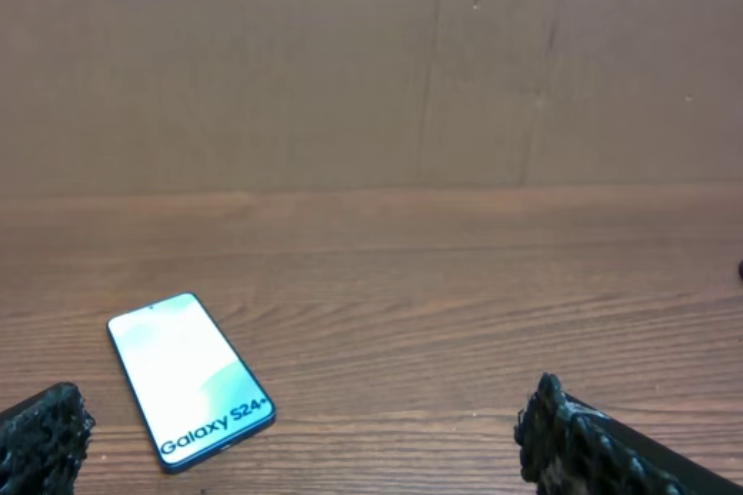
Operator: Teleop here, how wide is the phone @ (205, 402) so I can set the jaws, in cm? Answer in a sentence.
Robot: A gripper closing on the phone @ (205, 402) needs an opening of about 7.3 centimetres.
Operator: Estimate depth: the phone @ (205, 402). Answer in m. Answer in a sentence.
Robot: In camera coordinates, the phone @ (205, 402) has a depth of 0.300 metres.
